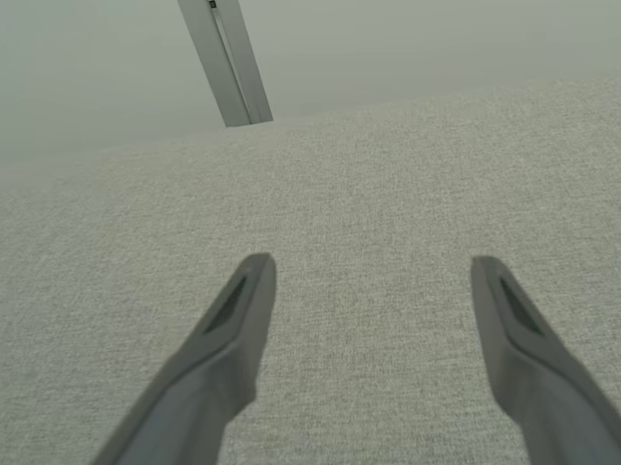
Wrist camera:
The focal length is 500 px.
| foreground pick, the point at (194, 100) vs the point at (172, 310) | point at (172, 310) |
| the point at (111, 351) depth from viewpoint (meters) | 0.246 |
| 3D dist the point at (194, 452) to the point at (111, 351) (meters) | 0.193 |
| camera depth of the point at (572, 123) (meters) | 0.322 |
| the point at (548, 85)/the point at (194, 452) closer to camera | point at (194, 452) |
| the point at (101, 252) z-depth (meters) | 0.312 |
